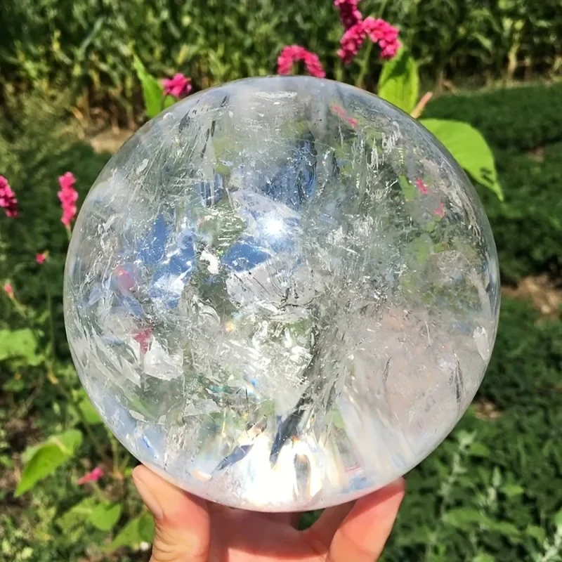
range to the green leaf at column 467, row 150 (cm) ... 45
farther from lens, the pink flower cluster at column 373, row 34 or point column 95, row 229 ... pink flower cluster at column 373, row 34
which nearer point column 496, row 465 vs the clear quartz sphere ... clear quartz sphere
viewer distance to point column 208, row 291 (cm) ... 36
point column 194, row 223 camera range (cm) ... 36
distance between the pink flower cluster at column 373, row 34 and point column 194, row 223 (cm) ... 16
